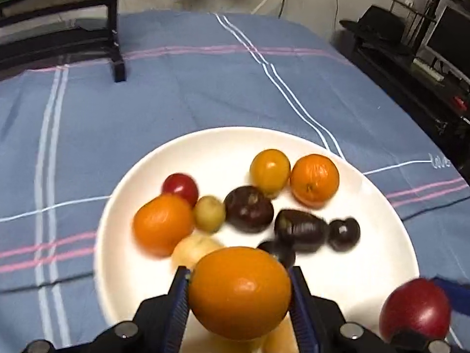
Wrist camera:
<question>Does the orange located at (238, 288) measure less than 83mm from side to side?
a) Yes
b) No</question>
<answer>a)</answer>
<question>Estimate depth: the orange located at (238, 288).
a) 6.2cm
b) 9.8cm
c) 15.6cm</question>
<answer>b)</answer>
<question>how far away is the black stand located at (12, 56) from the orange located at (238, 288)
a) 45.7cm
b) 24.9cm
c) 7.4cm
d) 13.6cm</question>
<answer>a)</answer>
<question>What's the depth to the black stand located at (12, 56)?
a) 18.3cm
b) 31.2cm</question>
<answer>b)</answer>
